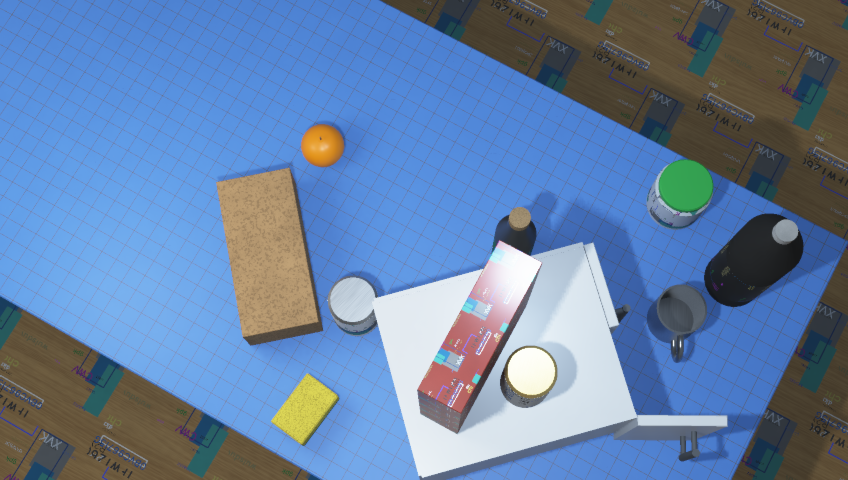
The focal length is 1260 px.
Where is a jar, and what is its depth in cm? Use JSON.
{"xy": [680, 194], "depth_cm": 186.5}
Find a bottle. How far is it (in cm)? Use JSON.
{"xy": [754, 260], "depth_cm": 170.3}
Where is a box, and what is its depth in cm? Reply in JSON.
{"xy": [269, 257], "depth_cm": 187.7}
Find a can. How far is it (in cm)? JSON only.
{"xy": [353, 305], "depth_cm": 183.2}
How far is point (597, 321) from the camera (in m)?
1.69
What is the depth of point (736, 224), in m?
1.97
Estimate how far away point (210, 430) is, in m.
2.55
